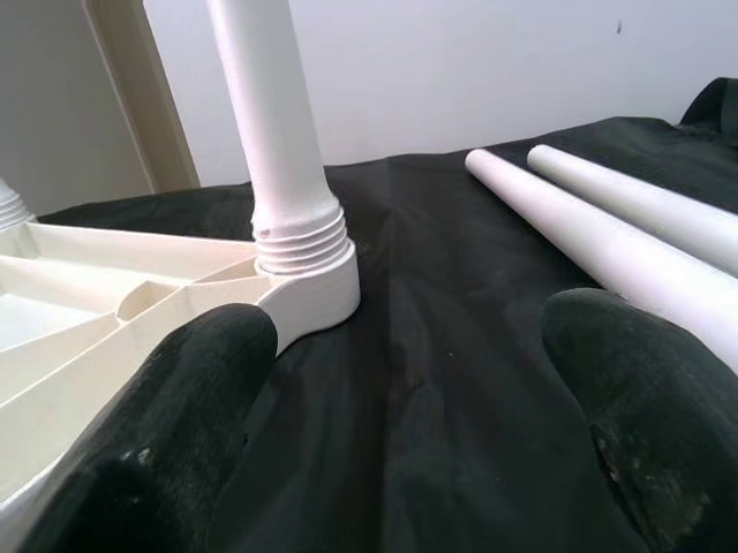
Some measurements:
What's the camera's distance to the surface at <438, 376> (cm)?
roughly 21.8cm
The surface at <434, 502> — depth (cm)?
roughly 15.9cm
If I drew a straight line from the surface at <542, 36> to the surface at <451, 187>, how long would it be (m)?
roughly 0.228m
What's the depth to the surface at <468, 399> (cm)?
roughly 20.2cm
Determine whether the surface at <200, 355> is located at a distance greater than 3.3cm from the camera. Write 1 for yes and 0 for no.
1
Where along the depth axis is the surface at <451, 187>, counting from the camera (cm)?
roughly 46.4cm
